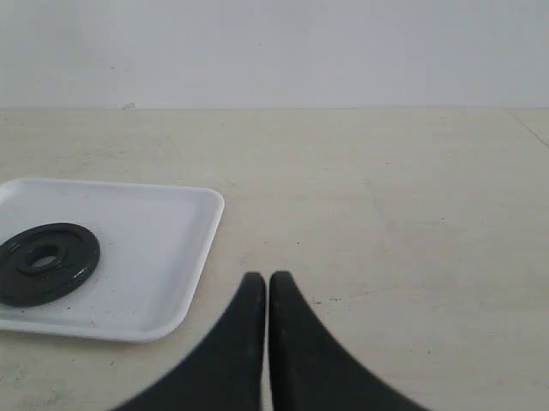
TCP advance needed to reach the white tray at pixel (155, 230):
279 mm
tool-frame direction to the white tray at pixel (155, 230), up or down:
down
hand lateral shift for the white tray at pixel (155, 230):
113 mm to the left
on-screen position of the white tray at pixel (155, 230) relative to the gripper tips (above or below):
above
